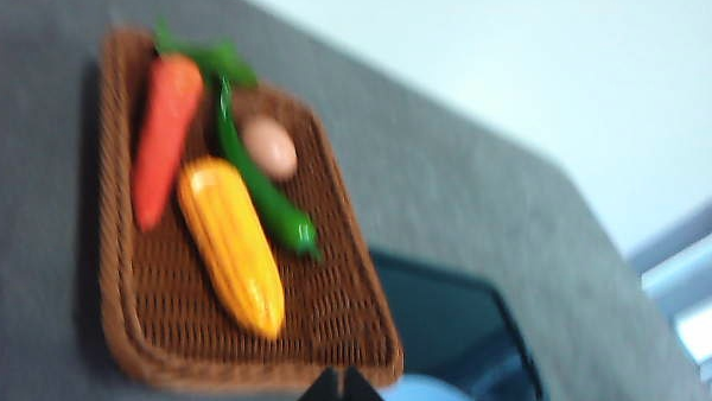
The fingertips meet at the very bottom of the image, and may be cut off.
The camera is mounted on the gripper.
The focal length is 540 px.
What two moves in the plane at right angles to the fingers would put the TCP in line with the carrot? Give it in cm.
12.2cm left / 1.7cm up
Advance the TCP 11cm along its approach direction: would it remain short of the corn?
yes
Is the robot's tool lined up with the corn, allowing 4cm of error?
no
what's the side-to-side gap from the fingers to the basket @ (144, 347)
Give it in cm.
9.4cm left
Quick check: fingertips to the basket, along the approach axis, how far? Give it in cm.
approx. 11.7cm
